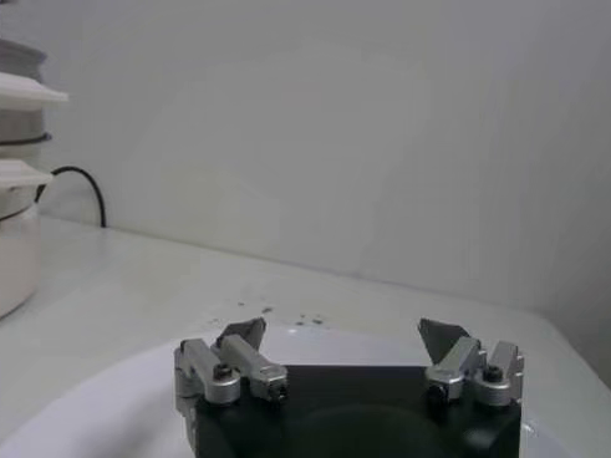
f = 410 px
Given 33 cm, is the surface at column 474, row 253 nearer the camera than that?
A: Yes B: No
B
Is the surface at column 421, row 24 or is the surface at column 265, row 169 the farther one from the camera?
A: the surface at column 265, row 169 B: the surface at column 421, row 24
A
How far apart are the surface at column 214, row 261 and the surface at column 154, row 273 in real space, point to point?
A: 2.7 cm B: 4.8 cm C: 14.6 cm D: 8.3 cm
D
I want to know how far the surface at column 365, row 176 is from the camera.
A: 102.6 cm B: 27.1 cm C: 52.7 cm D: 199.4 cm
C
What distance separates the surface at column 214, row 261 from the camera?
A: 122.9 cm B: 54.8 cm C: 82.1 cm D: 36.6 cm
B
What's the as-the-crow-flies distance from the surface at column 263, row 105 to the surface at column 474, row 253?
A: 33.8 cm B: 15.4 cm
A
